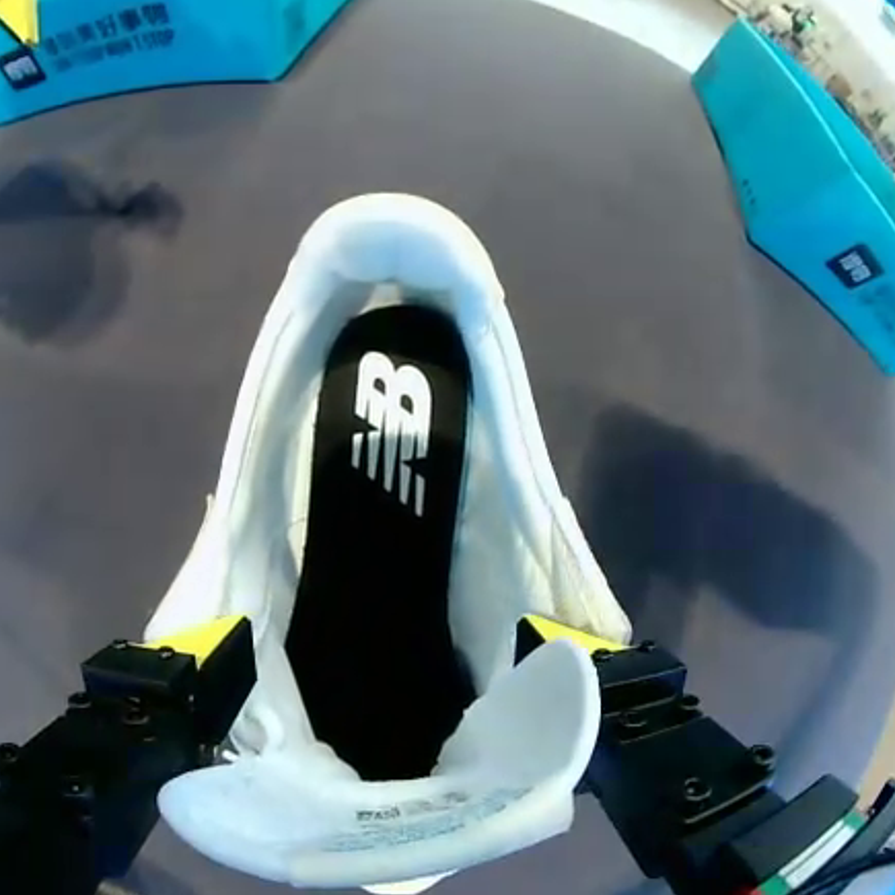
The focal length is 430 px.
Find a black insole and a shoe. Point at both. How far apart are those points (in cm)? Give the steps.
Black insole: at (391, 389), depth ~ 15.9 cm
Shoe: at (387, 523), depth ~ 15.7 cm
Offset in the image plane ~ 4.9 cm
Depth offset = 15.9 - 15.7 = 0.2 cm
Total distance = sqrt(offset in the image plane**2 + depth offset**2) = sqrt(4.9**2 + 0.2**2) = 4.9 cm
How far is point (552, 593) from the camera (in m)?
0.11
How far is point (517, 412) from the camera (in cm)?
11.6
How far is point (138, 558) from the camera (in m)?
0.19
